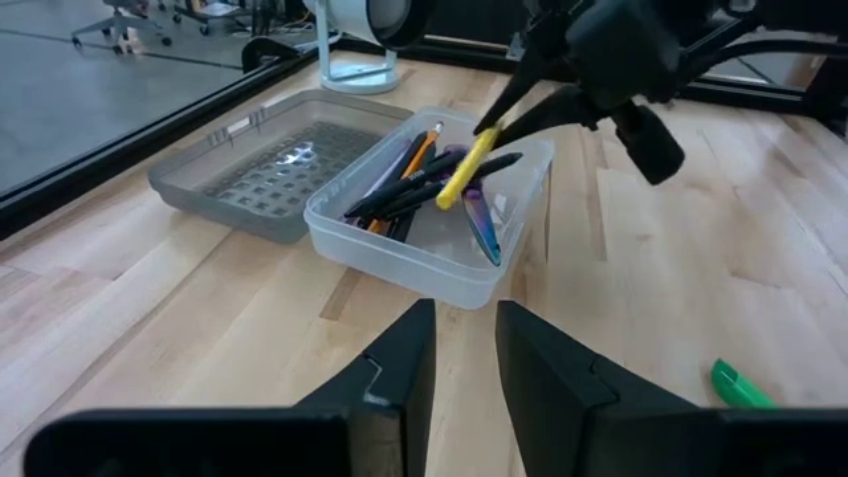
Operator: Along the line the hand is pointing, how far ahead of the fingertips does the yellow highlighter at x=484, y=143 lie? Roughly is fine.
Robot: ~19 centimetres.
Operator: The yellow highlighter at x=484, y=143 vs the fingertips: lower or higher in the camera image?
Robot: Higher.
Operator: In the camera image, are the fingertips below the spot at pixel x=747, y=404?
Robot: No.
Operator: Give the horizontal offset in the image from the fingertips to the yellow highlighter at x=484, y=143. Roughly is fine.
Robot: 3 centimetres right.
